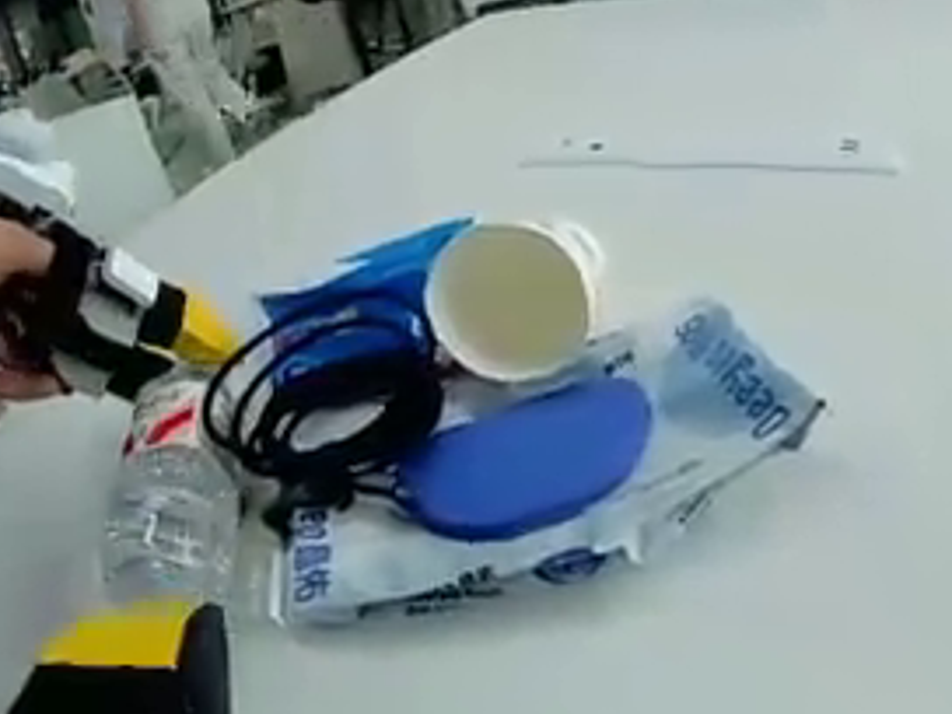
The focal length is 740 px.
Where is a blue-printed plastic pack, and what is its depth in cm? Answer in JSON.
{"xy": [722, 386], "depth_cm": 30.9}
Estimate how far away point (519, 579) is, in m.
0.258
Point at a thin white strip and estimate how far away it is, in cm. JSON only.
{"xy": [719, 152], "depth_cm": 55.6}
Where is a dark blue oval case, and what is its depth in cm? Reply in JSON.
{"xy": [526, 456], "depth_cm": 30.7}
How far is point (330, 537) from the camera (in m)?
0.290
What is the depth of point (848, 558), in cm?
24.5
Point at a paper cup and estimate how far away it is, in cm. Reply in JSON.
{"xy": [512, 295], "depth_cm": 33.3}
